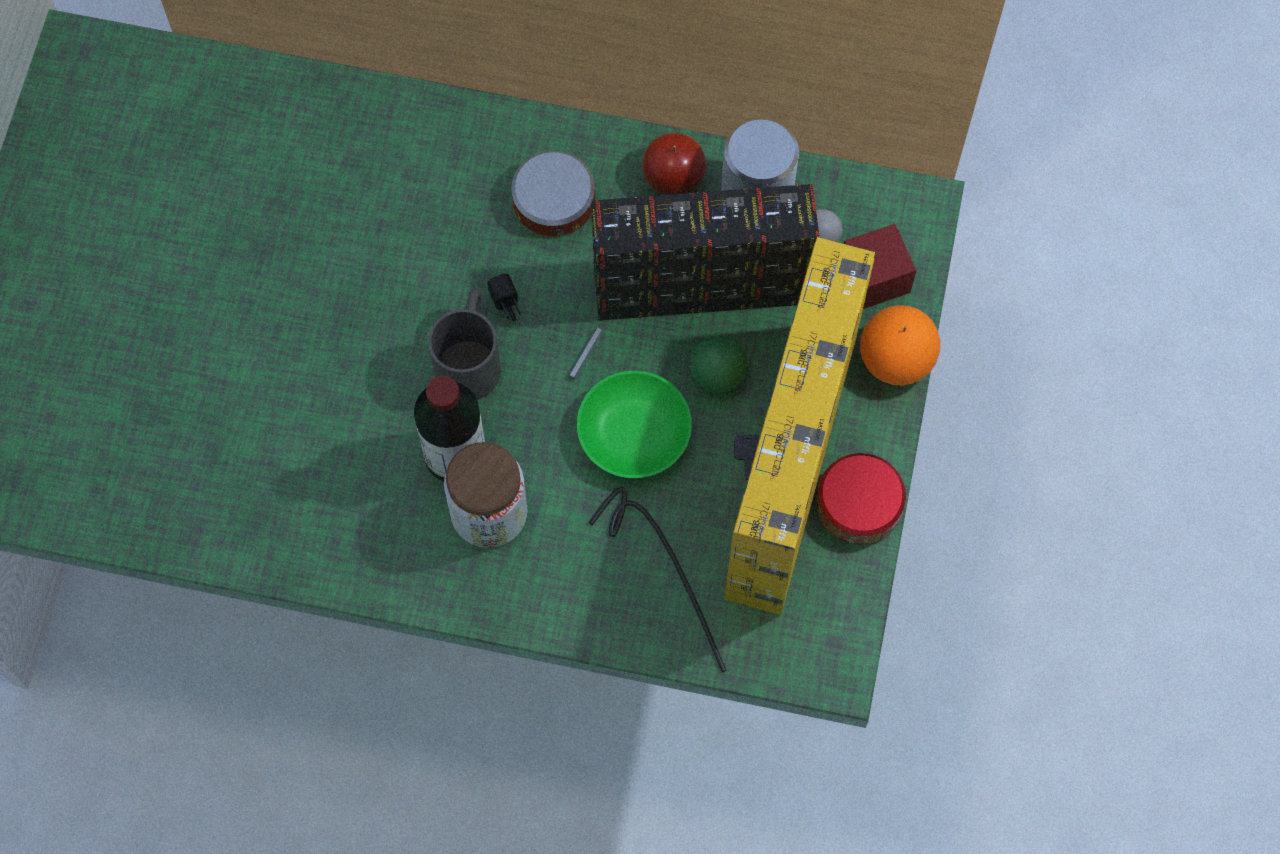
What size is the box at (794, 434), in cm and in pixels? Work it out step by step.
Actual size ≈ 35.5 cm
Opposite edges: (748, 605), (846, 245)
Apparent size = √((846 - 748)² + (605 - 245)²) = 373 px
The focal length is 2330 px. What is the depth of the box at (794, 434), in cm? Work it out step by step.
Depth = focal length × actual size / apparent size = 2330 × 35.5 / 373 = 221.8 cm
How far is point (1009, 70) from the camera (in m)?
3.18
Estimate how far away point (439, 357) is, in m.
2.33
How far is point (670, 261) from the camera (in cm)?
223.9
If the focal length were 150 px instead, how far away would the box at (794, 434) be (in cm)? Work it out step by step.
Depth = focal length × actual size / apparent size = 150 × 35.5 / 373 = 14.3 cm
